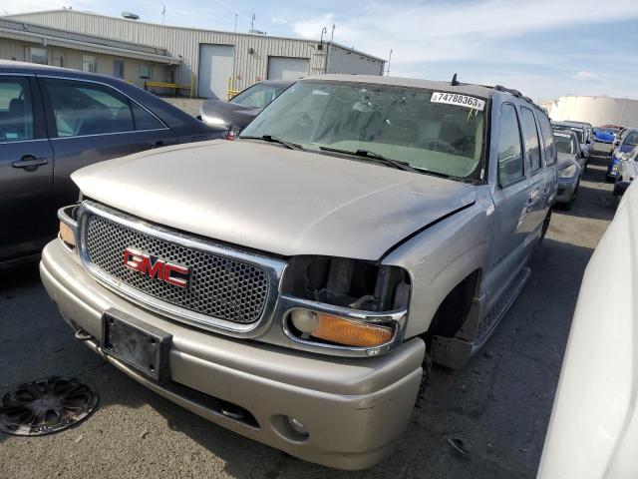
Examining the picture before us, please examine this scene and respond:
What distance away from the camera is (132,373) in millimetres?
2291

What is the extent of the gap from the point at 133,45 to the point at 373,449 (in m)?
35.9

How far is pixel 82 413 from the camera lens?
2602 mm

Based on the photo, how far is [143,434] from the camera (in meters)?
2.51

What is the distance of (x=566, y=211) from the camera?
10.4 meters

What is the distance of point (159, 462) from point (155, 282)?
830mm

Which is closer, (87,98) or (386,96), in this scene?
(386,96)

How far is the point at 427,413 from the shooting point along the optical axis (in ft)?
9.66

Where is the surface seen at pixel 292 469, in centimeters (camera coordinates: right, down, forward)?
(-12, 106, 239)

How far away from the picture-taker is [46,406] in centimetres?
263

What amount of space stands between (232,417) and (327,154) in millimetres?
1738

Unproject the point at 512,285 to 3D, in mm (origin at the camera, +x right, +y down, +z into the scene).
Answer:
(1608, 384, 4301)

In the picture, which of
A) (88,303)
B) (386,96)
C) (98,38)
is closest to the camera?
(88,303)

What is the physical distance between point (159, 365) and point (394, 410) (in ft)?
3.07

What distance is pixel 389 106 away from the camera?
11.1 feet

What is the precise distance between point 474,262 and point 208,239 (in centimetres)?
134

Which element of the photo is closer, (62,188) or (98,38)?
(62,188)

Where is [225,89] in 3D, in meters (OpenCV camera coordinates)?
(-6.31, -10.16, 35.12)

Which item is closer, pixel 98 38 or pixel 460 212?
pixel 460 212

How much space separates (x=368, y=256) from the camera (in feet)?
6.30

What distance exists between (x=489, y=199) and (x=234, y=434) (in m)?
1.84

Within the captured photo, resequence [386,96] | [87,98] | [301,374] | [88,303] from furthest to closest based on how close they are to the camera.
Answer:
[87,98]
[386,96]
[88,303]
[301,374]

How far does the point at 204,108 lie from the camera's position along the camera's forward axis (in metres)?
9.41
